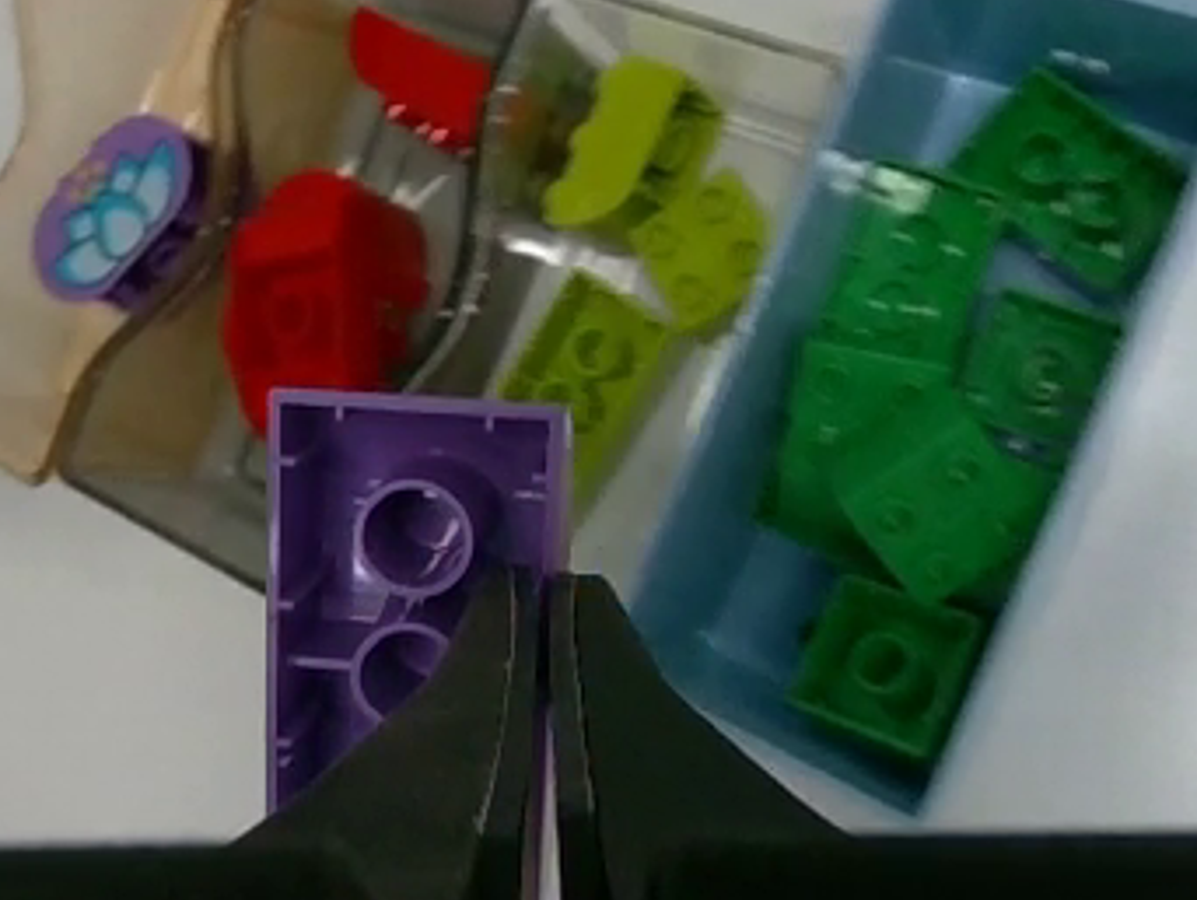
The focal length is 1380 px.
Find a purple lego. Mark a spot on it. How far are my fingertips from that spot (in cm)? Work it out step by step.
Where the fingertips would meet: pixel (545, 596), depth ≈ 14.9 cm
Purple lego: pixel (113, 222), depth ≈ 40.2 cm
Forward = object depth − fingertip depth = 40.2 − 14.9 = 25.3 cm
Right of the fingertips ≈ -13.1 cm
Down from the fingertips ≈ -7.2 cm
Total distance = √(forward² + right² + down²) = √(25.3² + (-13.1)² + (-7.2)²) = 29.4 cm
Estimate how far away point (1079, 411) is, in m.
0.304
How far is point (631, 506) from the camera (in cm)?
36.5
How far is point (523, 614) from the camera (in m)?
0.125
